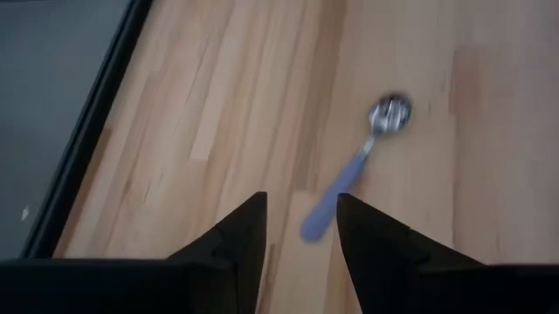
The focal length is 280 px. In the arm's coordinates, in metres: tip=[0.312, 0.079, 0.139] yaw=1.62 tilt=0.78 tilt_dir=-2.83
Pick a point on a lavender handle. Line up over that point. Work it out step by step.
Lavender handle: at (319, 218)
Spot straight below the gripper: (337, 247)
Gap right in the image ~ -0.014 m
Gap up in the image ~ 0.024 m
Image right, in the arm's axes = (cos(yaw), sin(yaw)) = (cos(1.62), sin(1.62)) = (-0.049, 0.999)
Image up, in the arm's axes = (-sin(yaw), cos(yaw)) = (-0.999, -0.049)
Move = gap right * image right + gap up * image up = -0.014 * (-0.049, 0.999) + 0.024 * (-0.999, -0.049) = (-0.023, -0.015) m
Target = tip + move = (0.312, 0.079) + (-0.023, -0.015) = (0.289, 0.064) m
Distance to move = sqrt((-0.023)**2 + (-0.015)**2) = 0.027 m
Lined up before the move (within 0.02 m)? 0.027 >= 0.02, so no
